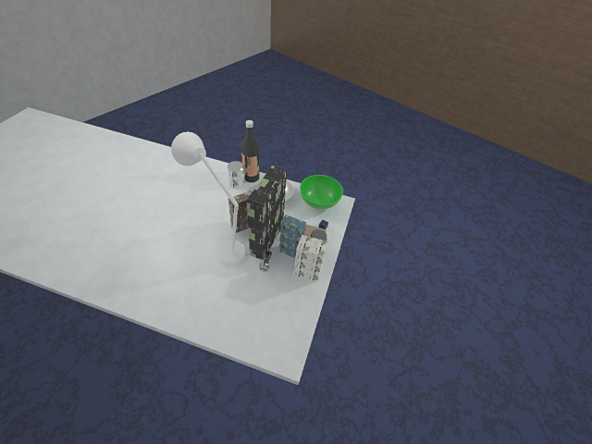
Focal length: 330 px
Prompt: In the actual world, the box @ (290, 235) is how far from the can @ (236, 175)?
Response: About 0.44m

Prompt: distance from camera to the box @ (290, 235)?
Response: About 1.20m

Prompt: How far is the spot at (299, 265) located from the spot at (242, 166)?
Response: About 0.56m

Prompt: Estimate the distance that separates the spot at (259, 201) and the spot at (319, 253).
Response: About 0.27m

